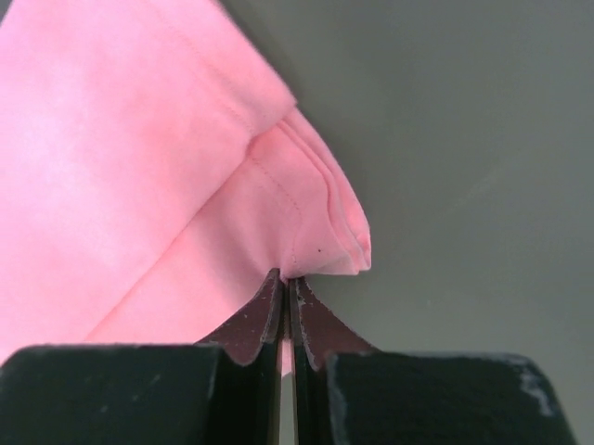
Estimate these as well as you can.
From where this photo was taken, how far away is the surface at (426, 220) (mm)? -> 146
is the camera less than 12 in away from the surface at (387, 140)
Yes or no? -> yes
